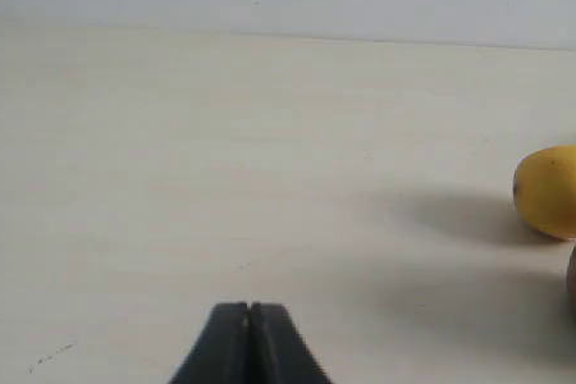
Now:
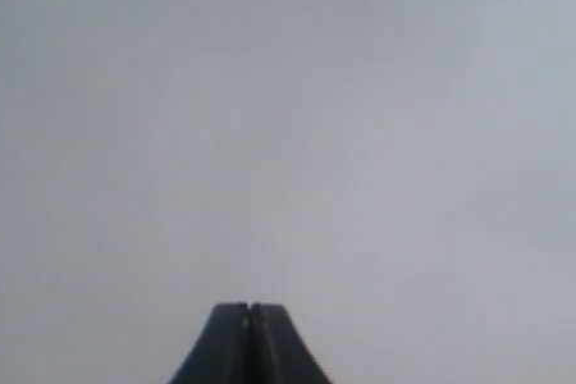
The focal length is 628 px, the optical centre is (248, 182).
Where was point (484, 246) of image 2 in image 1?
out of view
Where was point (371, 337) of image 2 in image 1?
out of view
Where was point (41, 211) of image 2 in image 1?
out of view
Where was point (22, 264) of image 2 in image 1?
out of view
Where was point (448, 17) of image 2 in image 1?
out of view
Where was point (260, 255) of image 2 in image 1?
out of view
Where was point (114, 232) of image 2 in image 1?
out of view
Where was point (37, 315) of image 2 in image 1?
out of view
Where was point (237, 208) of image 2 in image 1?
out of view
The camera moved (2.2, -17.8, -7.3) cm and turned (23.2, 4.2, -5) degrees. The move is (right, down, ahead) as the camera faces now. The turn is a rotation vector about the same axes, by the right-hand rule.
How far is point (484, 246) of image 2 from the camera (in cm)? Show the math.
In image 1: out of view, so can't triangulate
Estimated depth ≈ 68.0 cm
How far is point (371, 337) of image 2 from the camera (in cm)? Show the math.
In image 1: out of view, so can't triangulate
Estimated depth ≈ 71.1 cm
